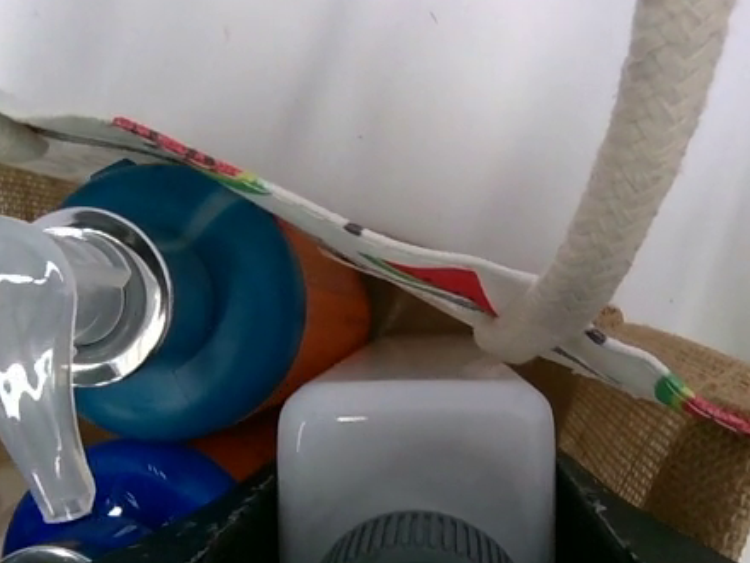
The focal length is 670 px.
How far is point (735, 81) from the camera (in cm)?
25.8
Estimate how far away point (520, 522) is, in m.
0.107
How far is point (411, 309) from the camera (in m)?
0.254
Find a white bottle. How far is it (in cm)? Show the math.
Position in the image: (415, 451)
Endpoints: (282, 551), (551, 551)
Size in the image = 551 - 282 = 269 px
Actual size ≈ 4.4 cm
Depth = focal length * actual size / size in the image = 670 * 4.4 / 269 = 11.0 cm
